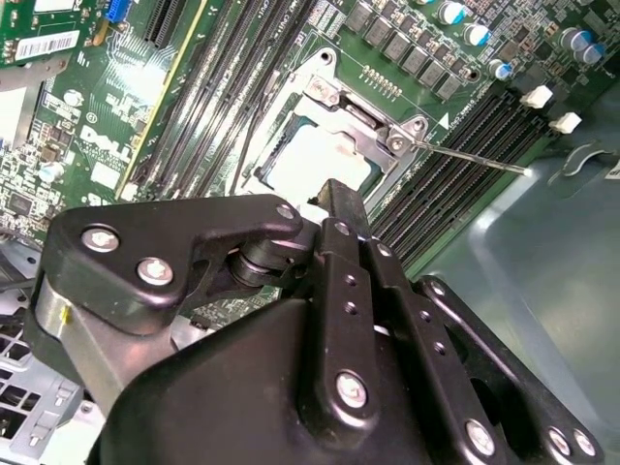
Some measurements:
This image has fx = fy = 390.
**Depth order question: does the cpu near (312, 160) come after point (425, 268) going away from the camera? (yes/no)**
No

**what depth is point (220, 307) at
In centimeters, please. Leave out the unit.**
26.0

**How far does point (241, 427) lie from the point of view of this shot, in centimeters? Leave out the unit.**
5.7

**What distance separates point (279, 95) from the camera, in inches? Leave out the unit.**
7.2

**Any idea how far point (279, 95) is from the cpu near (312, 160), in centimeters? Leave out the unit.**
3.5

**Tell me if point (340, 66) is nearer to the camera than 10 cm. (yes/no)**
No

